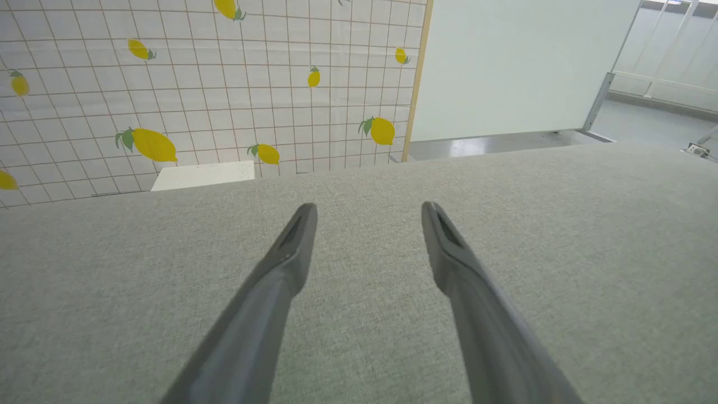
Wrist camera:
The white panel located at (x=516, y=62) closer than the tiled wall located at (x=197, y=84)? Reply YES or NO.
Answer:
NO
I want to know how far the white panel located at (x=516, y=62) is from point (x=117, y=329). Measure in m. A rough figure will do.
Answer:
1.32
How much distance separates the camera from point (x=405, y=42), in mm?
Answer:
714
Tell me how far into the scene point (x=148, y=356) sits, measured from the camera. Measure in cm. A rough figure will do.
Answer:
12
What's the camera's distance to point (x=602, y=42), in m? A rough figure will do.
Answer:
1.14
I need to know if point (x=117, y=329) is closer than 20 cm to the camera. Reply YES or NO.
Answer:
YES
